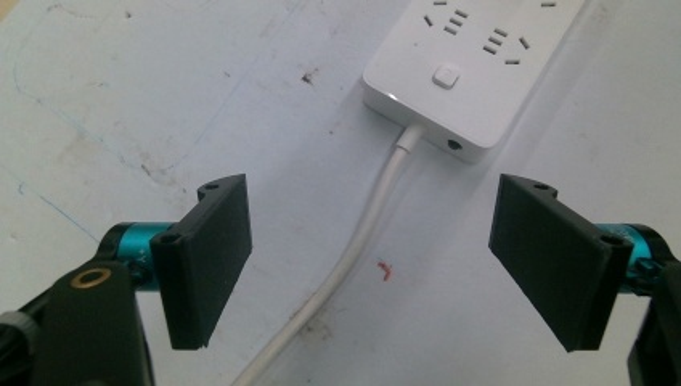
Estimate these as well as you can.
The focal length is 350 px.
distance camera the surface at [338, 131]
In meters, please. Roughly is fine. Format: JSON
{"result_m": 0.23}
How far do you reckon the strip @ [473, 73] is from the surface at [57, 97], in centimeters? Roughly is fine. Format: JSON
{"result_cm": 29}
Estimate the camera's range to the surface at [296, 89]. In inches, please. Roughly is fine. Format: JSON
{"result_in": 9}
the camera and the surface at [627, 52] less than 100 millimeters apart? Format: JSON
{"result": false}
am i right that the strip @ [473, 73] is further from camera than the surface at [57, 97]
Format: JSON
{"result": false}
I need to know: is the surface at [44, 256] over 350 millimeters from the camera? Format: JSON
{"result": false}
